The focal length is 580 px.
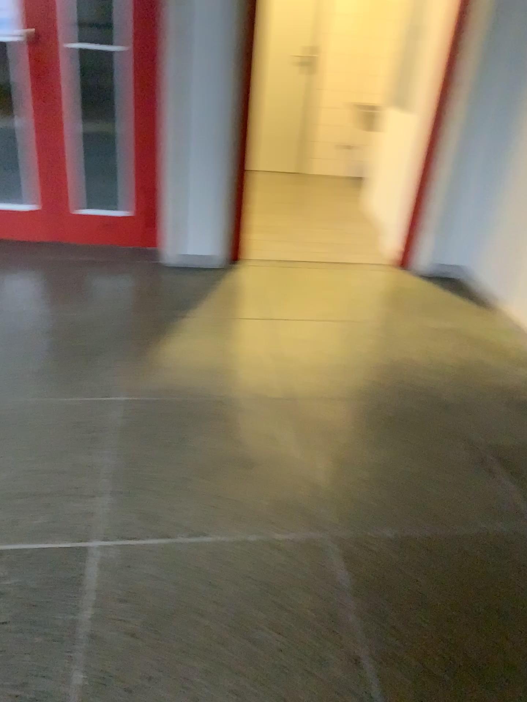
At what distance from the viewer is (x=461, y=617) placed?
1.51 metres

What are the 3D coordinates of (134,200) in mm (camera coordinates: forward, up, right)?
(3424, 844, -753)

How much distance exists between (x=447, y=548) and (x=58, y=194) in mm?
2791

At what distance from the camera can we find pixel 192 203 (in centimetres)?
322

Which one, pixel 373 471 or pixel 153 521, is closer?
pixel 153 521

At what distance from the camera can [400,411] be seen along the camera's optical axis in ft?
7.59

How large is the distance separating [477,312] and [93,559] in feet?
8.09

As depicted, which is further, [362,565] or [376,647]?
[362,565]

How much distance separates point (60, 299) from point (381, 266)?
1.95 meters

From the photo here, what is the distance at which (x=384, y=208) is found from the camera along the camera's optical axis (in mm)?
4297

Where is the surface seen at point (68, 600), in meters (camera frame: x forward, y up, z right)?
(1.46, -0.64, -0.48)

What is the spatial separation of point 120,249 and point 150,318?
90cm

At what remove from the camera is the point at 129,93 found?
3.12 metres

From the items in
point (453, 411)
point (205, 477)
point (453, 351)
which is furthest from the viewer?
point (453, 351)

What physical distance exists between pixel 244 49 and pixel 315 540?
2365mm

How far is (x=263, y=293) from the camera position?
3.16 m

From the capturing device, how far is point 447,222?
11.4 ft

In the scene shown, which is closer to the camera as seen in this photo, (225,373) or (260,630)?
(260,630)

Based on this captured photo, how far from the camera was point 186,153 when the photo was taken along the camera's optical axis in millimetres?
3084

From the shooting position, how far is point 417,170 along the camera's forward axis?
3582 mm

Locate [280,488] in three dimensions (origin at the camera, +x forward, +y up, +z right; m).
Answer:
(1.87, -0.47, 0.06)

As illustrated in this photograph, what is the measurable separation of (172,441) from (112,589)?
0.61 m

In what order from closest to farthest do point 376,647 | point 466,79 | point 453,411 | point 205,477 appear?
1. point 376,647
2. point 205,477
3. point 453,411
4. point 466,79
